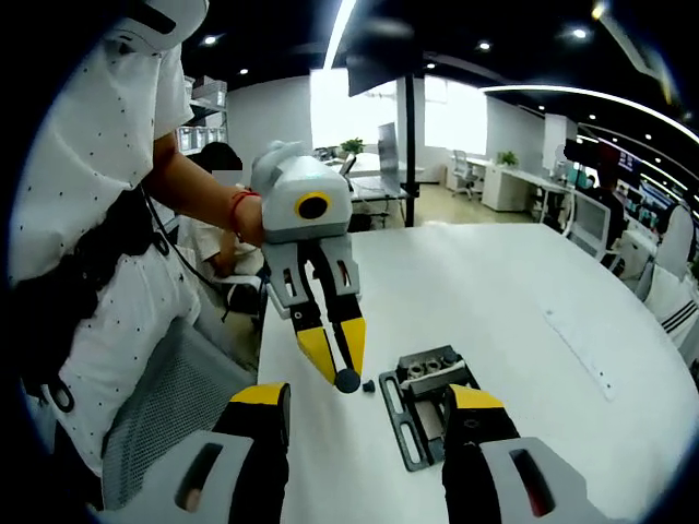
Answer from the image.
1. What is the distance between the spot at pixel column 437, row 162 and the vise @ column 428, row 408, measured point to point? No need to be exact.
They're about 469 centimeters apart.
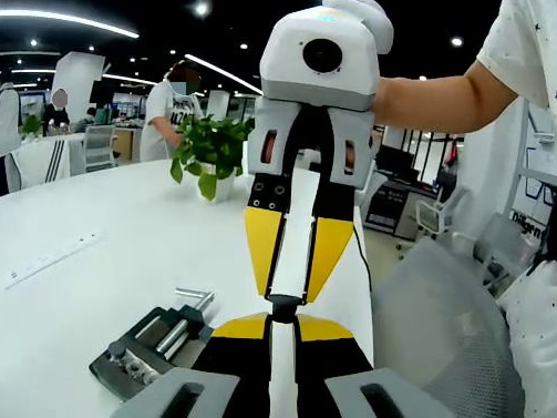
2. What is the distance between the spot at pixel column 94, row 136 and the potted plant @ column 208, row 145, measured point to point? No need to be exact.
They're about 269 centimeters apart.
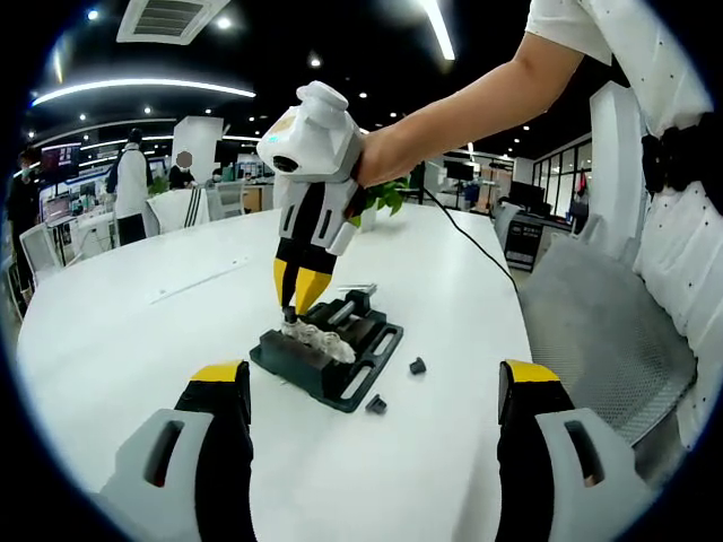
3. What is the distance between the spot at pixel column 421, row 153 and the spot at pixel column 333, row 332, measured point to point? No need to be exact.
They're about 20 centimeters apart.
